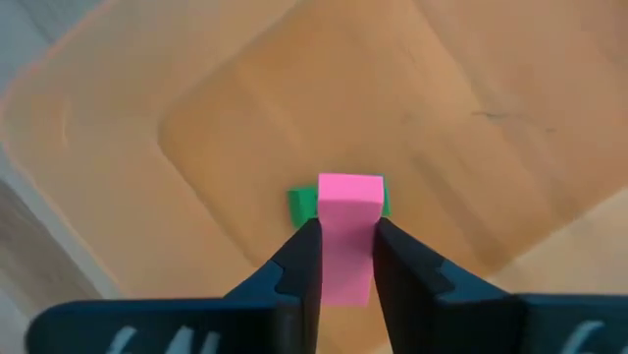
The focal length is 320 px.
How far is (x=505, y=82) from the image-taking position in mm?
153

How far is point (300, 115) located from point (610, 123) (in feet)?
0.498

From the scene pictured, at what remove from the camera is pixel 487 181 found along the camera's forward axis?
0.159 m

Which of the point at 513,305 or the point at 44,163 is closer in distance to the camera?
the point at 513,305

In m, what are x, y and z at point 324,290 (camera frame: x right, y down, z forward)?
(0.001, 0.039, 0.109)

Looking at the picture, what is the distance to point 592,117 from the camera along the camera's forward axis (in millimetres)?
153

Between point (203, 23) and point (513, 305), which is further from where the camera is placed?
point (203, 23)

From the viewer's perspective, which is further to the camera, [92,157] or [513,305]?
[92,157]

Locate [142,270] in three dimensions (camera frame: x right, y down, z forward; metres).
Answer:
(-0.097, 0.051, 0.172)

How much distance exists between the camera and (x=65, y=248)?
6.77 inches

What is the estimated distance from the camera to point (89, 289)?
6.86 inches

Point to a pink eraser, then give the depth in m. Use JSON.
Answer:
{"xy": [349, 234], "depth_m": 0.100}

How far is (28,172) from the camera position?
0.167 meters

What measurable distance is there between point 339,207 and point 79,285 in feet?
0.549

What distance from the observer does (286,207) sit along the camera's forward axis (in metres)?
0.165

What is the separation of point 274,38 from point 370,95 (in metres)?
0.055

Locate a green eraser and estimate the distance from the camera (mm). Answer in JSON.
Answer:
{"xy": [298, 205], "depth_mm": 158}

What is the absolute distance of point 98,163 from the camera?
0.544 ft

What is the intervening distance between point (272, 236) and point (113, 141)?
9.7cm
